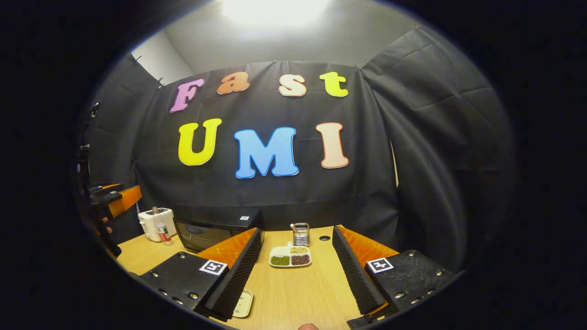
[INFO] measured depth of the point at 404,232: 65.0cm
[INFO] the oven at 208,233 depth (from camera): 41.7cm
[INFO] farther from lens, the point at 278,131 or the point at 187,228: The point at 278,131
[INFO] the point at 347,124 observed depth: 86.3cm
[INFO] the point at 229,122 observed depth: 80.6cm
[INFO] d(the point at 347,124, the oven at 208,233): 98.3cm
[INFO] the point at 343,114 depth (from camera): 87.1cm
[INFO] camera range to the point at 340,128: 85.0cm
